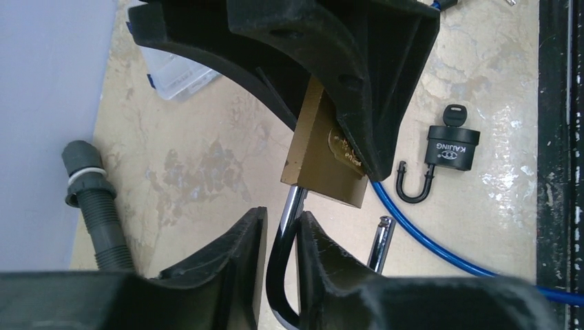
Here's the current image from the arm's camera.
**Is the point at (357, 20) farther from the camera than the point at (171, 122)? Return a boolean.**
False

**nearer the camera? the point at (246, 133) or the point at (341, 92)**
The point at (341, 92).

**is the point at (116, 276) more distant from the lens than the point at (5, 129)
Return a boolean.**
False

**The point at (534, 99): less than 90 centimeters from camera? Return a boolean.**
True

